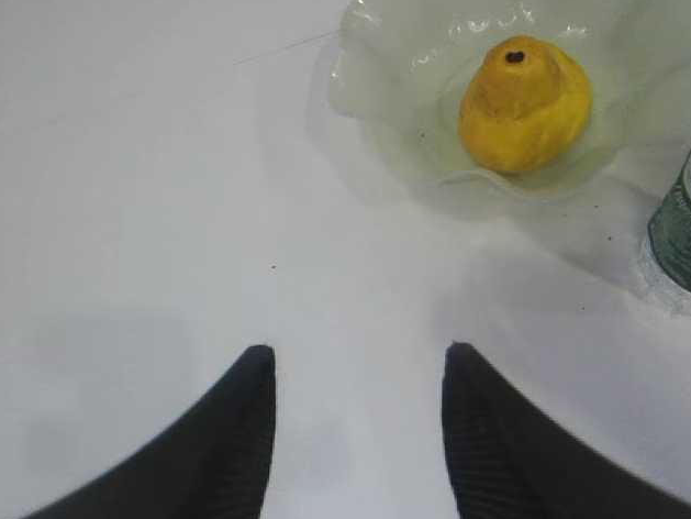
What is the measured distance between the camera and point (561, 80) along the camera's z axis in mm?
281

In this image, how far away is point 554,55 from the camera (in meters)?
0.28

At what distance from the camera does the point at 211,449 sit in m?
0.08

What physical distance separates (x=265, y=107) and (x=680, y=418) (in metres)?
0.32

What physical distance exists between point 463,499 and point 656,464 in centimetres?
19.6

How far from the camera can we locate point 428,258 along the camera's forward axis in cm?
32.1

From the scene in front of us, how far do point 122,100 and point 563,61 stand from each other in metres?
0.34

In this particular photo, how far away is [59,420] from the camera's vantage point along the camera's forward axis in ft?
1.07

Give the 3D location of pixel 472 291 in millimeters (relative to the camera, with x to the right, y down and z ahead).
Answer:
(72, 18, 306)

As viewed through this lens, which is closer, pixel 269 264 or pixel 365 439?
pixel 365 439

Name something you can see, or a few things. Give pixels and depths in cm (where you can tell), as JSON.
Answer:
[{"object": "water bottle", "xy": [683, 230]}, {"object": "pear", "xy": [524, 101], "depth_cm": 27.5}, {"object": "green plate", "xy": [390, 72], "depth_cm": 36.3}]

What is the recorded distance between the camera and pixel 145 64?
1.499ft

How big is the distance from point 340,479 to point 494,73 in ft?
0.72

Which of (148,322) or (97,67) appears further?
(97,67)

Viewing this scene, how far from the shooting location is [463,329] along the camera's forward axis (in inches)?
11.72

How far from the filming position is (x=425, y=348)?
298 millimetres

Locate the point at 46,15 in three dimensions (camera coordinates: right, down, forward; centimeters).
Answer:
(-28.9, -23.6, 52.1)

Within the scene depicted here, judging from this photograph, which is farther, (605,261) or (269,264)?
(269,264)
